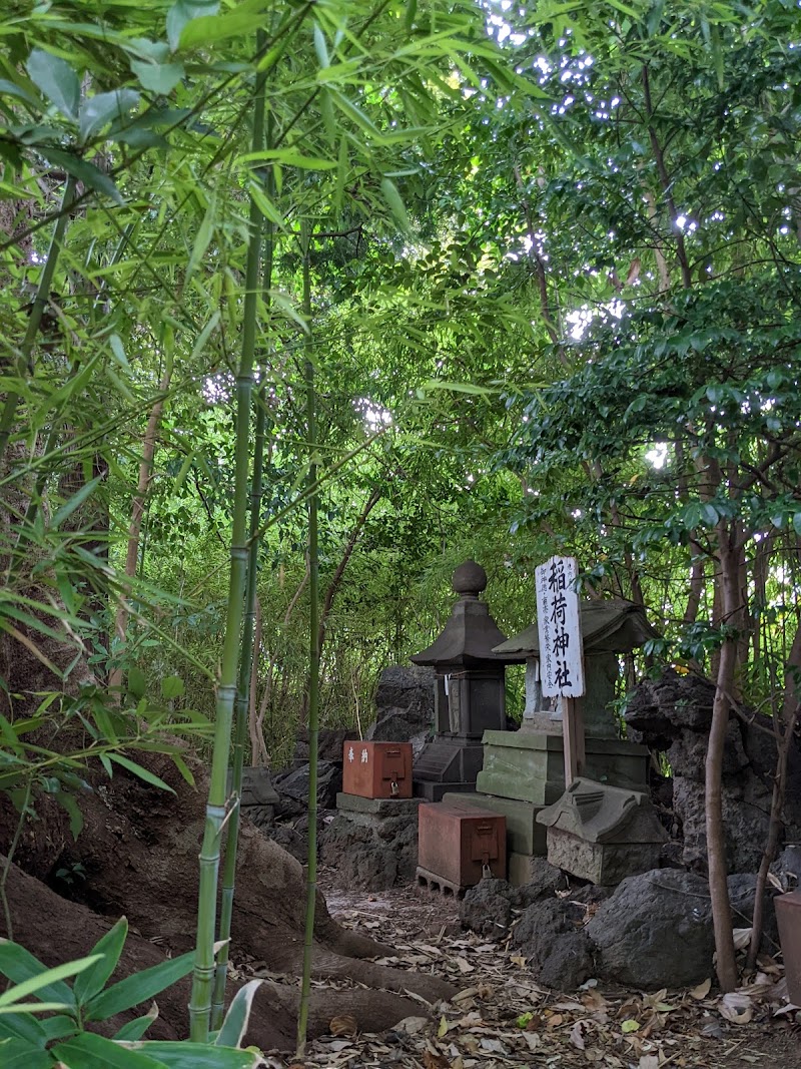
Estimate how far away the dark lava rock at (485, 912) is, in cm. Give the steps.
Edge pixels: (485, 878), (485, 937)
Actual size ≈ 27.0 cm
Apparent size = 937 - 878 = 59 px
Focal length ≈ 850 px
Distance from the camera = focal length × actual size / apparent size = 850 × 27.0 / 59 = 389.0 cm
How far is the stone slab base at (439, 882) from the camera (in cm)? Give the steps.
Edge pixels: (415, 874), (461, 896)
Actual size ≈ 28.0 cm
Apparent size = √((461 - 415)² + (896 - 874)²) = 51 px
Distance from the camera = focal length × actual size / apparent size = 850 × 28.0 / 51 = 466.7 cm
